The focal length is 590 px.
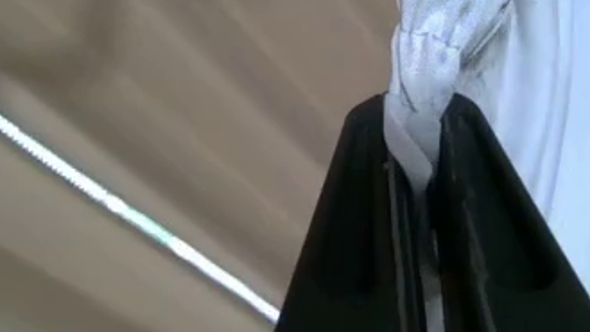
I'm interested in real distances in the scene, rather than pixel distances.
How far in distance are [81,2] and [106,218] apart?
25.5cm

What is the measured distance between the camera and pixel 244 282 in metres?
0.90

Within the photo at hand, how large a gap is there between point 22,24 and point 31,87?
6.5 centimetres

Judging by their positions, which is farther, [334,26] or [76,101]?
[334,26]

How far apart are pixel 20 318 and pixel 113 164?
0.22 meters

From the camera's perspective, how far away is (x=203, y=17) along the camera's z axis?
76.7 centimetres

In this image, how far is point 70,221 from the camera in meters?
0.73

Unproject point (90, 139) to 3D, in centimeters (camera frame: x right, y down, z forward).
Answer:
(-23.0, -3.1, 70.1)

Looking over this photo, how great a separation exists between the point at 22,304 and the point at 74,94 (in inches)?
10.53

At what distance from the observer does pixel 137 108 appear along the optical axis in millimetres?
758

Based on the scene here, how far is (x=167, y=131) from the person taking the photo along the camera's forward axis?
0.78 metres

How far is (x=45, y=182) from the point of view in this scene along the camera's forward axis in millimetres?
693

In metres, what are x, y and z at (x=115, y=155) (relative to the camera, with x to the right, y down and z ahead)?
(-0.209, -0.013, 0.726)

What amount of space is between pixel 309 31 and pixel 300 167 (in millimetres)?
213

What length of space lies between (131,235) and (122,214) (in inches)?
1.25

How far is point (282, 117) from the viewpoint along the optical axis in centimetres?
87.7

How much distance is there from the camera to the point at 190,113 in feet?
2.63

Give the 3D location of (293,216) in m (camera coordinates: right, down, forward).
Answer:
(0.001, 0.081, 0.957)

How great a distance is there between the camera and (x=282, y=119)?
878mm
